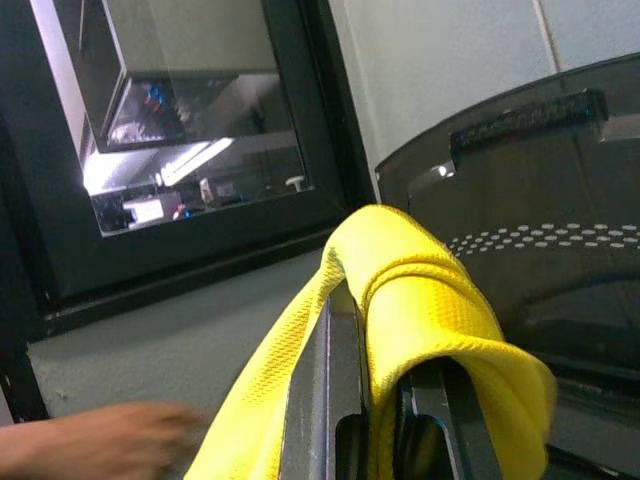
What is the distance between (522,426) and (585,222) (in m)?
0.371

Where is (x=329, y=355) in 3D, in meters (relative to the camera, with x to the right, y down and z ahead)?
(0.002, 0.021, 0.072)

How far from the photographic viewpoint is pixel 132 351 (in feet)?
1.764

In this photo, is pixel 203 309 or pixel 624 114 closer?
pixel 624 114

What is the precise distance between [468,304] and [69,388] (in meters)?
0.561

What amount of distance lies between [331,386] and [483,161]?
420mm

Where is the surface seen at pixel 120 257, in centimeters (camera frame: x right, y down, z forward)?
(-26.5, 3.0, 54.4)

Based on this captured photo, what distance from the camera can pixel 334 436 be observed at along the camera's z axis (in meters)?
0.061

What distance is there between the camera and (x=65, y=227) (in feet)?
1.686

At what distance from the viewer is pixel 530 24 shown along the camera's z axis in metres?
0.489

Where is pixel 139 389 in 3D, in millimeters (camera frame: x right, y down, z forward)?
(-237, 206, 537)

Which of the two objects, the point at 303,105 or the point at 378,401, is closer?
the point at 378,401

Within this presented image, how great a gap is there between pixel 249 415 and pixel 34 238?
0.497 m

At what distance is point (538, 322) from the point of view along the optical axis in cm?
44.9

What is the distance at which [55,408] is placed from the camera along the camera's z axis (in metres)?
0.486

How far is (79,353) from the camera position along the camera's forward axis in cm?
50.4

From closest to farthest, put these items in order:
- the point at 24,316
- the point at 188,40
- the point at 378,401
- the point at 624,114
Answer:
the point at 378,401
the point at 624,114
the point at 24,316
the point at 188,40

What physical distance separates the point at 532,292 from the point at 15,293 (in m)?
0.592

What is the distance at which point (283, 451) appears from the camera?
6.2 centimetres

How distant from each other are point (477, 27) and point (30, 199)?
61.9 cm

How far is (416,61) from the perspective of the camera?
645 mm

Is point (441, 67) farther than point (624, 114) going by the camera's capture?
Yes

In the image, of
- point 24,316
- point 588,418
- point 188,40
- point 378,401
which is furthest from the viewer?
point 188,40
